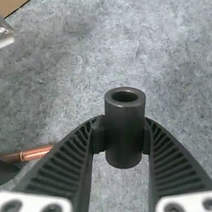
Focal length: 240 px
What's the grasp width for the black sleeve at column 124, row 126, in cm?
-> 1.9 cm.
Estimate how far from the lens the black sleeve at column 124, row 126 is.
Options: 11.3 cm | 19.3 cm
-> 11.3 cm
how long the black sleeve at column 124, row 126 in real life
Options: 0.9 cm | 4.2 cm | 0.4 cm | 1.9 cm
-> 4.2 cm
